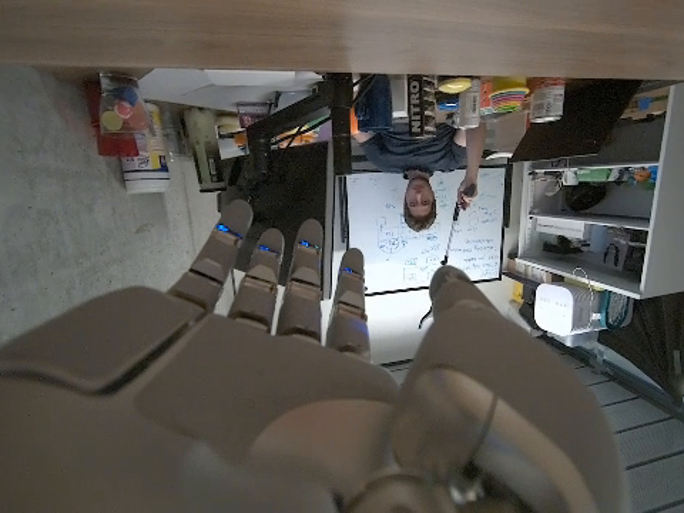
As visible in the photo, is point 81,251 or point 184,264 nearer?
point 81,251

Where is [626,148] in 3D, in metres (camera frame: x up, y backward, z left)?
(0.554, -1.668, -1.588)

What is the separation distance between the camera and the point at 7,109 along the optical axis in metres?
0.548

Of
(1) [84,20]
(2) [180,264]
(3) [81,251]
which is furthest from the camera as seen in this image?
(2) [180,264]

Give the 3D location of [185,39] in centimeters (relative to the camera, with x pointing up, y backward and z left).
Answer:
(22.6, -37.5, 17.5)

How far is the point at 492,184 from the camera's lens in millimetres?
2110

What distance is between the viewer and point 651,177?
1.540m

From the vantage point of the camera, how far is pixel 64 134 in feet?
2.218

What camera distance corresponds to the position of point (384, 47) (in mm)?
409

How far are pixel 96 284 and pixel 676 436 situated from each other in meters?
2.766

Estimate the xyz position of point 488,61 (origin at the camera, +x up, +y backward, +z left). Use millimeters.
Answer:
(267, -462, -218)

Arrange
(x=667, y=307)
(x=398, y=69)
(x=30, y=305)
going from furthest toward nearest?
(x=667, y=307) → (x=30, y=305) → (x=398, y=69)

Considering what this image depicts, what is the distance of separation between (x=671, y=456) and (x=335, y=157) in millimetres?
2369

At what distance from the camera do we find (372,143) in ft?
5.560

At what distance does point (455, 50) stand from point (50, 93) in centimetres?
73.8

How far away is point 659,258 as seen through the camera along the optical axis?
1463mm

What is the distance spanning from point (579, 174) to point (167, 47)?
2304 mm

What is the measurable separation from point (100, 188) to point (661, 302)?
252.4 centimetres

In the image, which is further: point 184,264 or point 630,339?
point 630,339

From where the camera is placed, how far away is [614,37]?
395 millimetres

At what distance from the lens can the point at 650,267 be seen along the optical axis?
1469 millimetres

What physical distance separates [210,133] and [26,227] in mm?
526

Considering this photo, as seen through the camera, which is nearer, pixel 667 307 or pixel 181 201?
pixel 181 201
